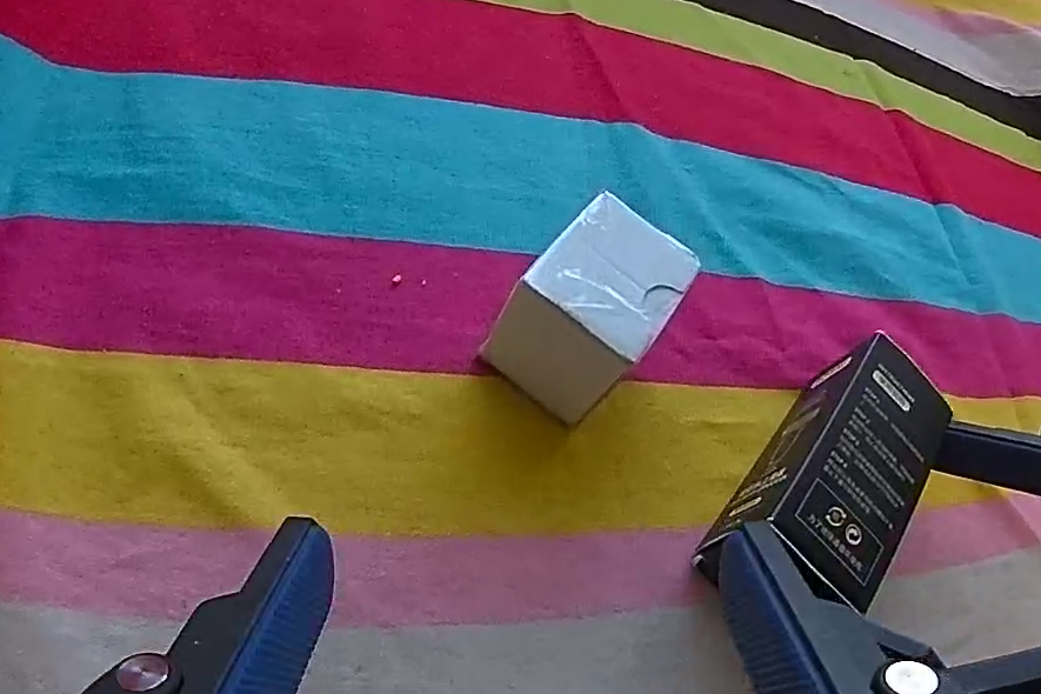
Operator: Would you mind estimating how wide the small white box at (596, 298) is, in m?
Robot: Somewhere near 0.032 m.
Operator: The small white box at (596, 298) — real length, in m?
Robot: Looks like 0.054 m.
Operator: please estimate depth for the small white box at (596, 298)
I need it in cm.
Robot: 16.3 cm, roughly.
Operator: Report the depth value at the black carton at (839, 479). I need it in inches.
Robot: 6.5 in, roughly.
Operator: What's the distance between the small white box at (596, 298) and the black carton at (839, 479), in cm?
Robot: Estimated: 7.6 cm.
